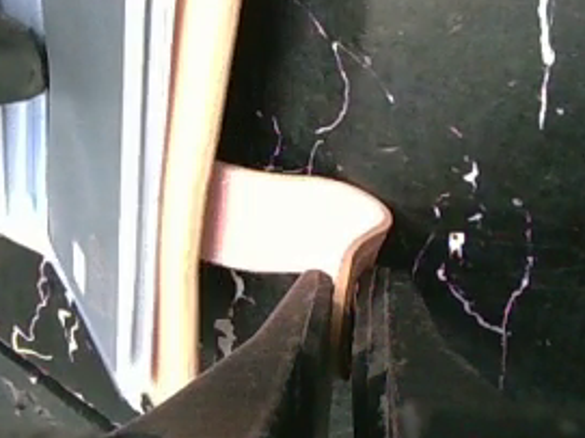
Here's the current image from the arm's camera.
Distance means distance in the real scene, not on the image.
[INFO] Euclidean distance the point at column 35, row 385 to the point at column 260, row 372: 19 cm.
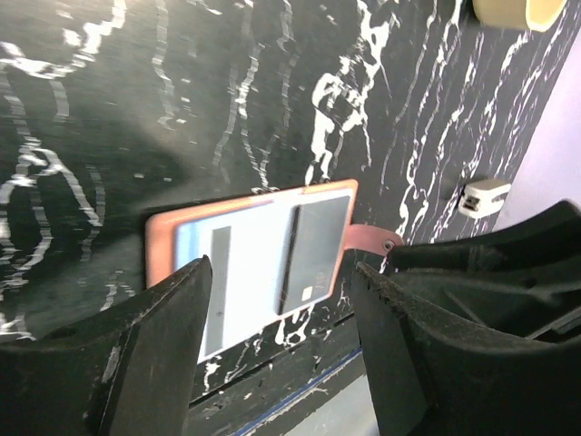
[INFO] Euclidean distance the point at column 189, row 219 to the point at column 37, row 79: 8 cm.
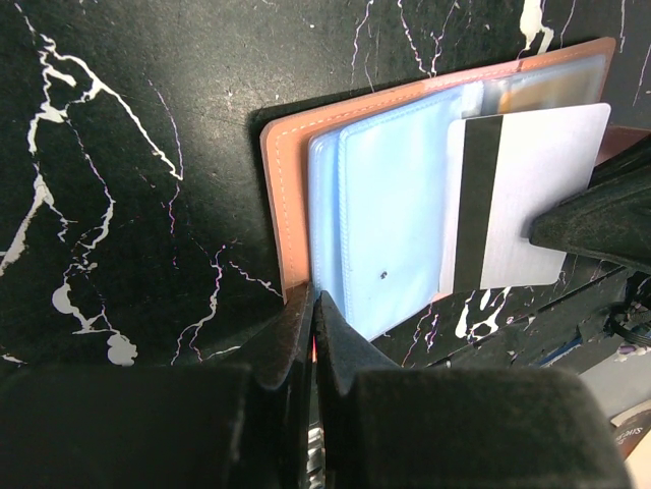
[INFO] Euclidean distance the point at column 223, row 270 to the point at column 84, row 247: 4 cm.
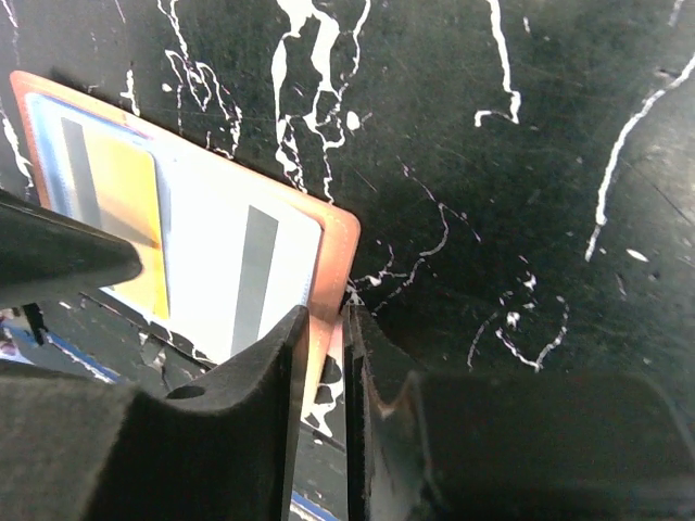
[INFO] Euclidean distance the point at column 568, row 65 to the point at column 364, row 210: 6 cm.
